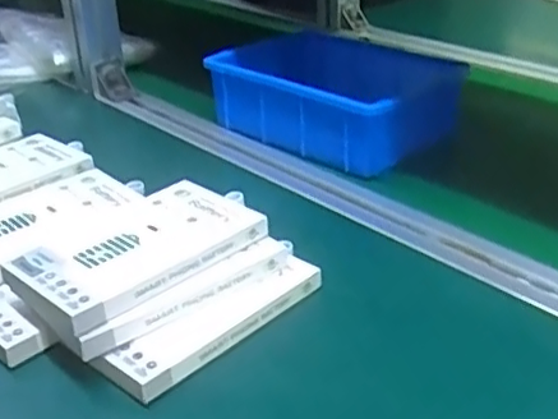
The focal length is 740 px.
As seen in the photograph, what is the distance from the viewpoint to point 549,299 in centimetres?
43.9

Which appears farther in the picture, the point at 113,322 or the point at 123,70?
the point at 123,70

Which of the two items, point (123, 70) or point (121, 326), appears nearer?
point (121, 326)

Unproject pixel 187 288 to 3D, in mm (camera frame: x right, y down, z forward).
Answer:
(-51, 43, 412)

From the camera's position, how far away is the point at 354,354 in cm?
43.0

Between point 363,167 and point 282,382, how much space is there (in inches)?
9.21

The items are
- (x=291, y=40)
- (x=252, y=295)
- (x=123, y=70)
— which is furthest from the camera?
(x=123, y=70)

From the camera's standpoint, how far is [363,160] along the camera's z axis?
1.944ft

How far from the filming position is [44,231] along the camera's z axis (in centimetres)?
50.0

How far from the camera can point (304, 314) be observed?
43.6 centimetres

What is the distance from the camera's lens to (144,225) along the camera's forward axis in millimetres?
448

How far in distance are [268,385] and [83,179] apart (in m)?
0.22

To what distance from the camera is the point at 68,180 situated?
1.770 ft

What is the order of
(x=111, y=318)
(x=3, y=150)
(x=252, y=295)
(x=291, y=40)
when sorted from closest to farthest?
1. (x=111, y=318)
2. (x=252, y=295)
3. (x=3, y=150)
4. (x=291, y=40)

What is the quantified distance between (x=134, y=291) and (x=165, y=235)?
58mm

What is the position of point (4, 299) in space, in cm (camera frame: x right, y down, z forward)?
(-16.3, 5.3, 44.0)

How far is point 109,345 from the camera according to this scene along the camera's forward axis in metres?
0.39

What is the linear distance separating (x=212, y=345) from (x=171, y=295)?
0.04 metres

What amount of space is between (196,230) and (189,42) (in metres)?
0.47

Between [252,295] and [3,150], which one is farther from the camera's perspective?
[3,150]

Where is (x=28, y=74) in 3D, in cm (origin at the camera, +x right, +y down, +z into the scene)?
(-28.6, -15.4, 84.7)

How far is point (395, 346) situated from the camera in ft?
1.42

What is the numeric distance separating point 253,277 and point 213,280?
0.082 feet
